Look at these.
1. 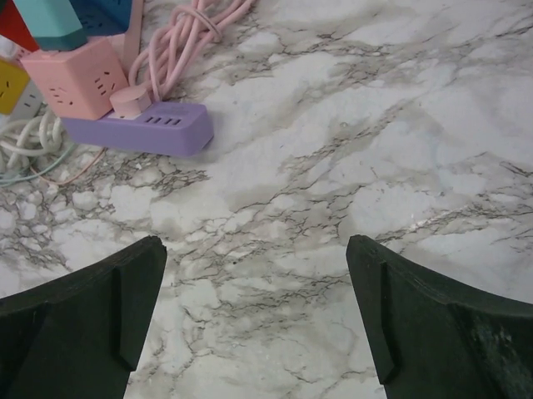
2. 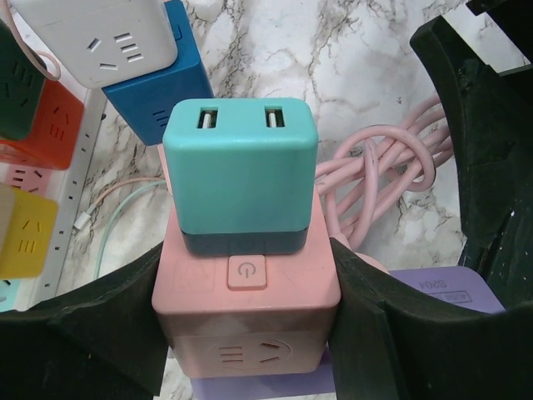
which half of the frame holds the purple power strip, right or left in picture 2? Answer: Right
